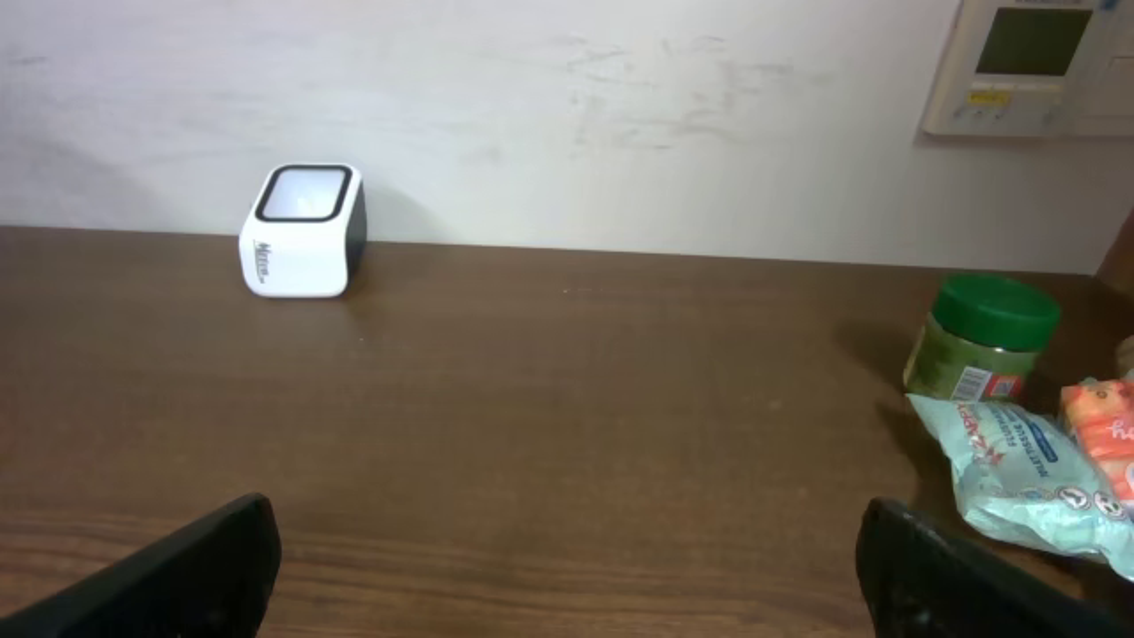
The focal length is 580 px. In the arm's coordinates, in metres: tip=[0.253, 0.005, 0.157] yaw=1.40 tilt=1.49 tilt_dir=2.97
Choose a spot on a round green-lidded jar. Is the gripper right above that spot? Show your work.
Round green-lidded jar: at (994, 318)
Spot straight below the gripper: below the picture
Gap right in the picture ≈ 0.266 m
Gap up in the picture ≈ 0.241 m
Picture right, in the arm's axes = (cos(yaw), sin(yaw)) = (cos(1.40), sin(1.40)) = (0.170, 0.985)
Picture up, in the arm's axes = (-sin(yaw), cos(yaw)) = (-0.985, 0.170)
Move = gap right × picture right + gap up × picture up = 0.266 × (0.170, 0.985) + 0.241 × (-0.985, 0.170) = (-0.192, 0.303) m
New position = tip + move = (0.253, 0.005) + (-0.192, 0.303) = (0.061, 0.308) m
Distance to move = √((-0.192)² + 0.303²) = 0.359 m
Lined up (within 0.02 m)? 0.359 ≥ 0.02, so no
